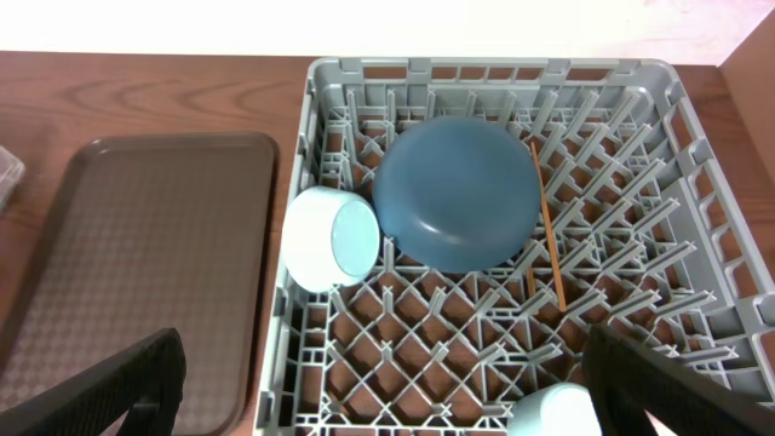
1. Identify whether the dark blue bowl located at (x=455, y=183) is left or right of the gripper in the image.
I'm going with right.
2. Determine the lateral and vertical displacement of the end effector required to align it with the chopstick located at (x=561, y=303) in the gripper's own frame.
Aligning the claw with the chopstick located at (x=561, y=303) in the gripper frame takes 8.0 inches to the right and 8.2 inches down.
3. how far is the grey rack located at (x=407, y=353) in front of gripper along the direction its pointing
10.7 inches ahead.
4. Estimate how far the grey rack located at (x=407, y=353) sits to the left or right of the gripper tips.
That's 1.0 inches to the right.
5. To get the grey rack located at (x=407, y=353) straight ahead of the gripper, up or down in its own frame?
To aim directly at the grey rack located at (x=407, y=353), the end effector must shift, in its own frame, down.
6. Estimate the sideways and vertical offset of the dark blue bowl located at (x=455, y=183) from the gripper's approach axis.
You'd move 3.0 inches to the right and 3.0 inches down.
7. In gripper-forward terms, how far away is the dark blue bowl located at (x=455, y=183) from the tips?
About 13.2 inches.
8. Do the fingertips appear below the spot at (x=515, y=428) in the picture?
No.
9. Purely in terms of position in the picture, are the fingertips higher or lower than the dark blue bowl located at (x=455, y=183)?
In the picture, the fingertips appear lower than the dark blue bowl located at (x=455, y=183).
